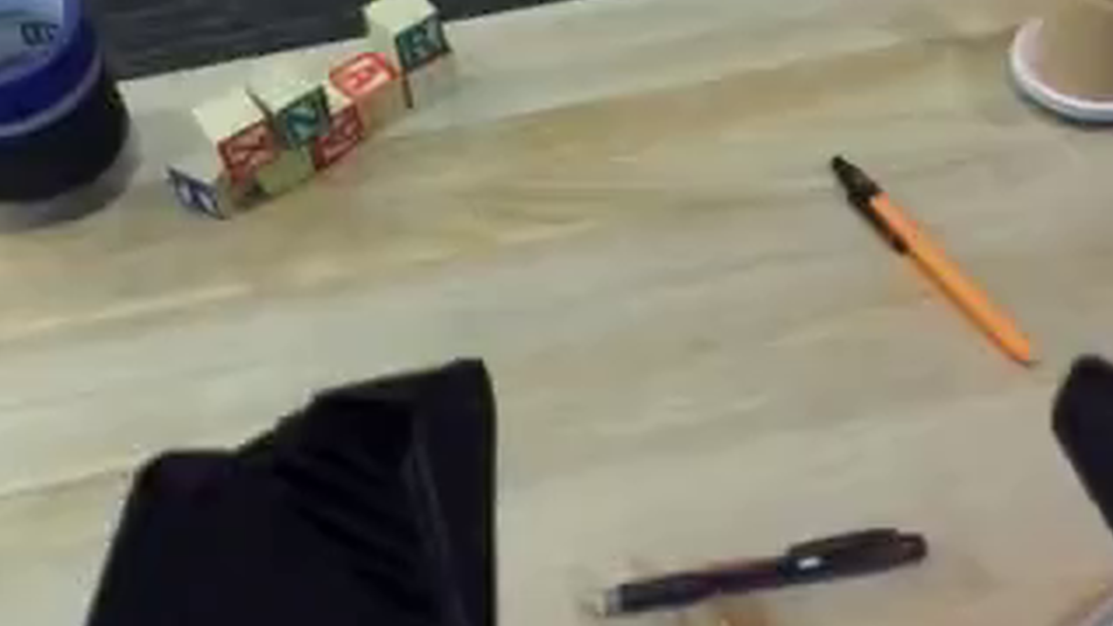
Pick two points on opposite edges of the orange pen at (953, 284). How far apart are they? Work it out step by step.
True size ≈ 14.2 cm
Edge pixels: (831, 162), (1031, 362)
Size in the image = sqrt((1031 - 831)^2 + (362 - 162)^2) = 283 px
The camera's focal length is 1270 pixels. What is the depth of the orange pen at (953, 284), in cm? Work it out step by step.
Distance = focal length * true size / size in the image = 1270 * 14.2 / 283 = 63.7 cm
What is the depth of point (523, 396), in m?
0.591
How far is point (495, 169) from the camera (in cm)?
68.1
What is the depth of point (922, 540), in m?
0.524
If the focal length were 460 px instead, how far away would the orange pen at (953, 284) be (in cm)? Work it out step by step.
Distance = focal length * true size / size in the image = 460 * 14.2 / 283 = 23.1 cm
